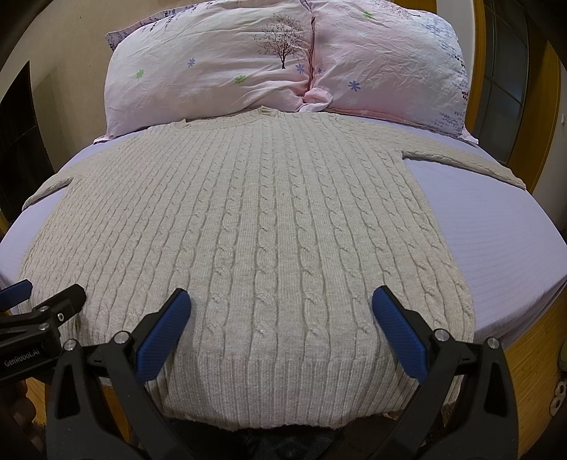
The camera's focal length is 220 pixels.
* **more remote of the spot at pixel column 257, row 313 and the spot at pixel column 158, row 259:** The spot at pixel column 158, row 259.
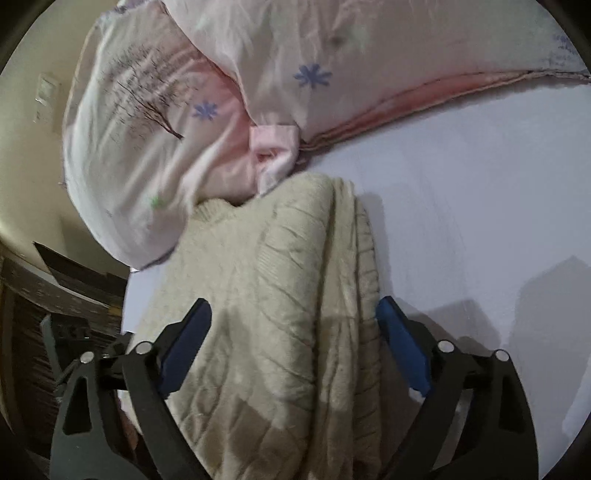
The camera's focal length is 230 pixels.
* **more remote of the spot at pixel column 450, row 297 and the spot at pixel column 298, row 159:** The spot at pixel column 298, row 159.
